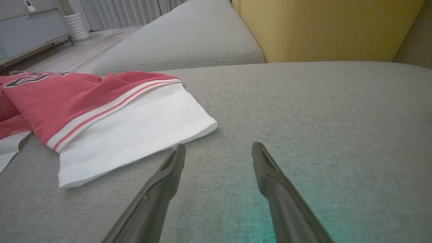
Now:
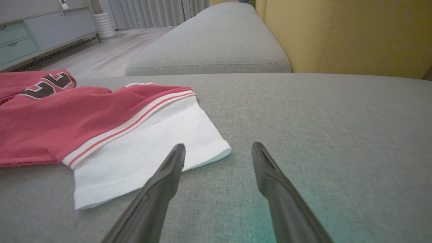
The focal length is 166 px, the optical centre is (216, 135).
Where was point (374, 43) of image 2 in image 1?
[341, 28]
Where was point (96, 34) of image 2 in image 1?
[69, 37]
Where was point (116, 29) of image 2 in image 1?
[90, 31]
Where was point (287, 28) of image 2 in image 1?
[259, 19]
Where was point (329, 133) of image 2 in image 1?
[287, 124]
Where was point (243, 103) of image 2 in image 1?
[201, 98]
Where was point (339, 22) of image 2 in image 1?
[305, 9]
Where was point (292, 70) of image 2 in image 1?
[265, 60]
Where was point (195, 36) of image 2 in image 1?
[165, 31]
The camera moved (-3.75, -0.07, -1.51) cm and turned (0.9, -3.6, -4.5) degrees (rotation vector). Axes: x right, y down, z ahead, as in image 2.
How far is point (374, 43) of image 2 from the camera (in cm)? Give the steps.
Same point in image 1: (341, 28)
Lens distortion: too large to triangulate
Depth by eye ≈ 35.6 cm
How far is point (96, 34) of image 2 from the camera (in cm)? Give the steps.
Same point in image 1: (69, 37)
Lens distortion: too large to triangulate
Depth by eye ≈ 255.9 cm
